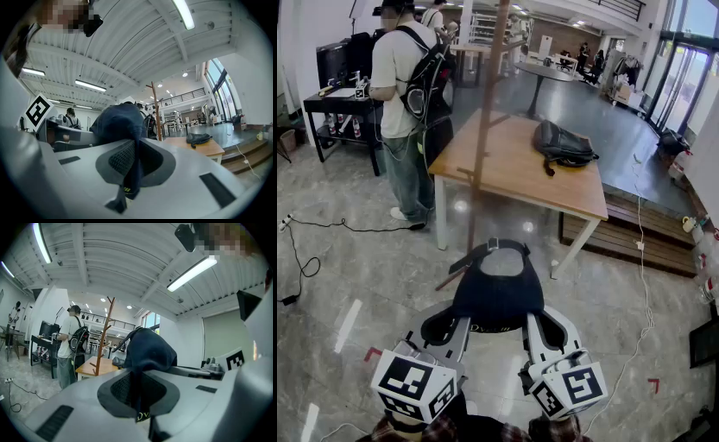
Q1. checking depth order, the point at (177, 294) or the point at (174, 320) nearer the camera?
A1. The closer one is the point at (177, 294).

Q2. Check whether the point at (162, 310) lies at a greater depth than the point at (101, 292). Yes or no?
A2. yes

Q3. Depth check: is the point at (129, 294) in front of the point at (109, 305) from the camera's point of view? Yes or no?
A3. yes

Q4. How far off is the point at (182, 312) from whoever took this picture?
A4. Its depth is about 8.2 feet.

Q5. How far is it from the point at (162, 310) over to the point at (101, 292)?
A5. I get 7.7 feet.

